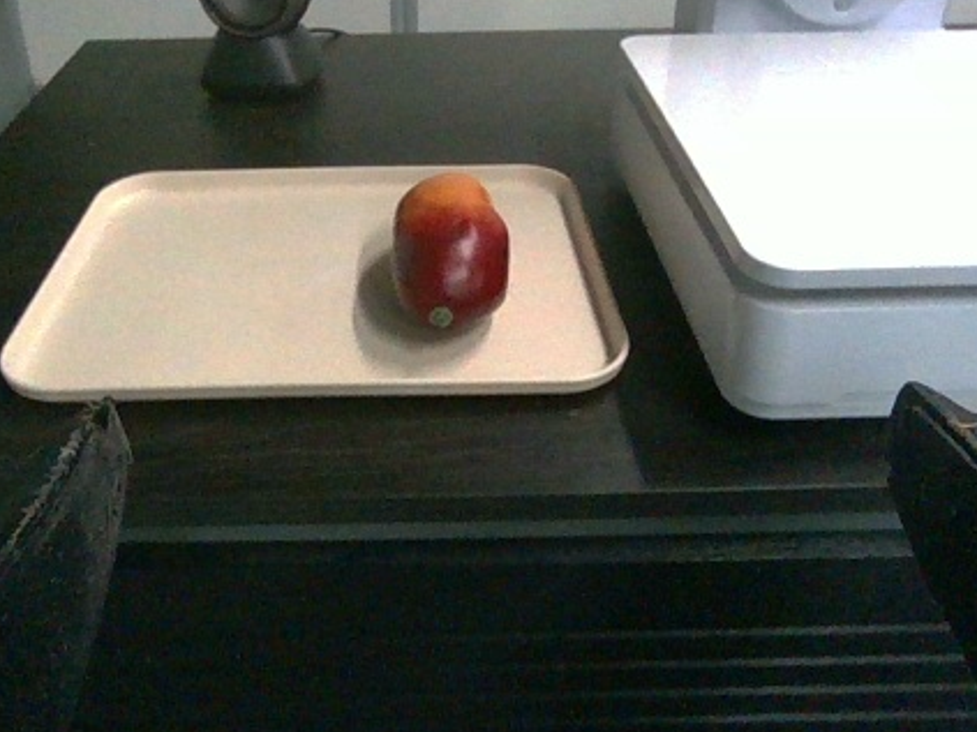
0.03 m wide hole, the mango pass or not
no
Please compute the straight-line distance between the tray and the mango. Answer in metres. Digits only.
0.154
I want to know how far the tray is from the camera. Answer in metres. Digits only.
0.504
